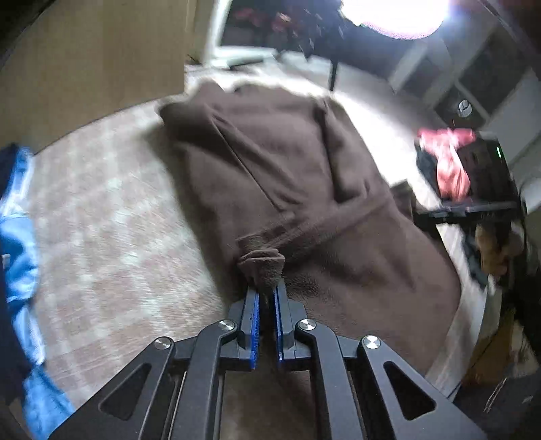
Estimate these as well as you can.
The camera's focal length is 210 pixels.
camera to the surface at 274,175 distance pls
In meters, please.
about 0.186 m
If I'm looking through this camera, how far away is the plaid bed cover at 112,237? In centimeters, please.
about 14.3 cm
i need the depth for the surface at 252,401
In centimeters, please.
about 11.6 cm
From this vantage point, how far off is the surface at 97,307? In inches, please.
about 4.5 in
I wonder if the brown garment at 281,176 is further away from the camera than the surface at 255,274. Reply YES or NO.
YES
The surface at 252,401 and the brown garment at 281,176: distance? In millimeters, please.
about 192 mm
